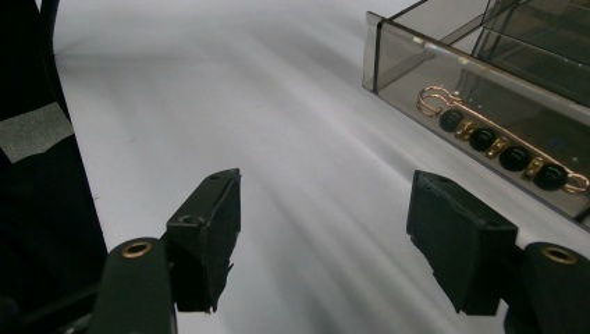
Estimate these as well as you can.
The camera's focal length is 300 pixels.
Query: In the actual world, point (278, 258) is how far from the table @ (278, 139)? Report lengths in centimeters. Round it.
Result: 8 centimeters
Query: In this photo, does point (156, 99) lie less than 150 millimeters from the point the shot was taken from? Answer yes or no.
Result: No
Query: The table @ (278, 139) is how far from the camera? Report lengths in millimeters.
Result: 196 millimeters
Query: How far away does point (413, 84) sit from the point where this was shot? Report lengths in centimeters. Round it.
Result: 10 centimeters
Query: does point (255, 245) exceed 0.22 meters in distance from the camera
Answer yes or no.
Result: No
